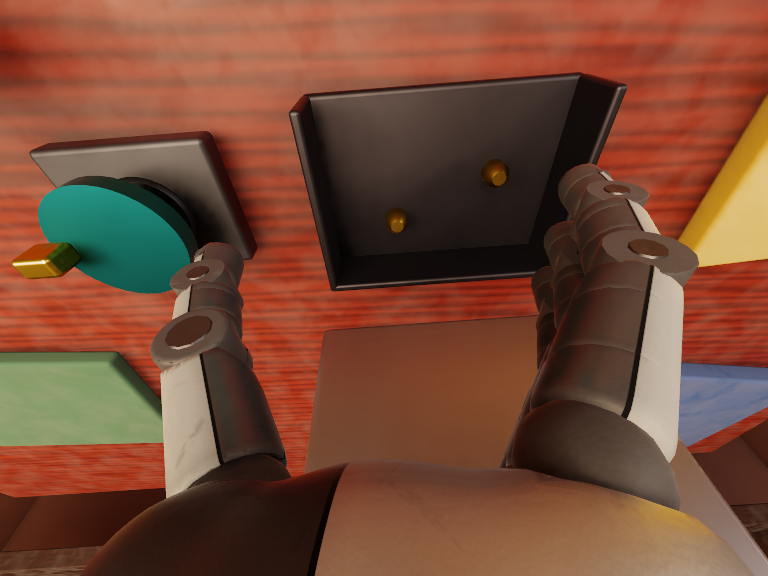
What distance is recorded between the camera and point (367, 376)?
0.217 meters

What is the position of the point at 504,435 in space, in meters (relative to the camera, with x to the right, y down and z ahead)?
(0.072, 0.088, 0.182)

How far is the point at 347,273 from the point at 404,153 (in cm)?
12.5

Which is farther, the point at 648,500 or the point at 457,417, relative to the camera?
the point at 457,417

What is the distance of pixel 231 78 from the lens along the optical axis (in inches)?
9.15

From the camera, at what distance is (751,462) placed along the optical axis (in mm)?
1890

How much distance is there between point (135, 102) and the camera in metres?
0.240

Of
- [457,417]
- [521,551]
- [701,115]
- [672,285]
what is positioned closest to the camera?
[521,551]

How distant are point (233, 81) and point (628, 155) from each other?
348 millimetres

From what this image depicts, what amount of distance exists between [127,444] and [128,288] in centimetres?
60.7

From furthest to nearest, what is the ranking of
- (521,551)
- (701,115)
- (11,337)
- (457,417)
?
1. (11,337)
2. (701,115)
3. (457,417)
4. (521,551)

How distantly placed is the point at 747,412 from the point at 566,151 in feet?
2.410

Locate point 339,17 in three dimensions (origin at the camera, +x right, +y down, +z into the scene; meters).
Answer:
(-0.031, -0.188, 0.212)

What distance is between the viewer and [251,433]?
2.61 inches

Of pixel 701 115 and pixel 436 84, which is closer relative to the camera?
pixel 436 84

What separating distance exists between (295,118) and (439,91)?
114mm

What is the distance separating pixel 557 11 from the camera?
0.214m

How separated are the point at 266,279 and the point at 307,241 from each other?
78 millimetres

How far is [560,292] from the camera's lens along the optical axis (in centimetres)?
9.9

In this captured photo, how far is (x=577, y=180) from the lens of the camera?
0.105 m

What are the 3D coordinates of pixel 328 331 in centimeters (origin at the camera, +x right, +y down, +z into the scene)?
(-4.6, 3.6, 25.0)

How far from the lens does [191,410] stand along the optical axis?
0.068 meters

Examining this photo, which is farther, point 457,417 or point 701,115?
point 701,115
